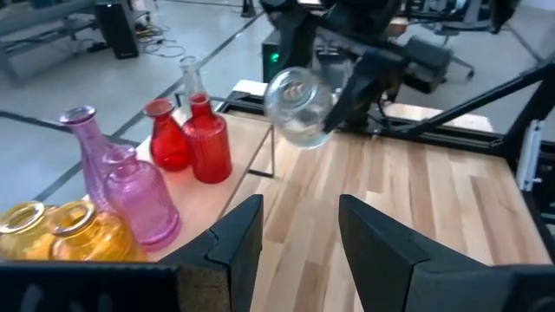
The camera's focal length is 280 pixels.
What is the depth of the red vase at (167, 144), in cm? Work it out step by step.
Real size ≈ 10.8 cm
Endpoints: (160, 99), (172, 171)
Size in pixels = √((172 - 160)² + (171 - 99)²) = 73 px
Distance from the camera = focal length × real size / size in pixels = 280 × 10.8 / 73 = 41.4 cm
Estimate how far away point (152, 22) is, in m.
4.11
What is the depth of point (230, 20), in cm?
420.2
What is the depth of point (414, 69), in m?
0.23
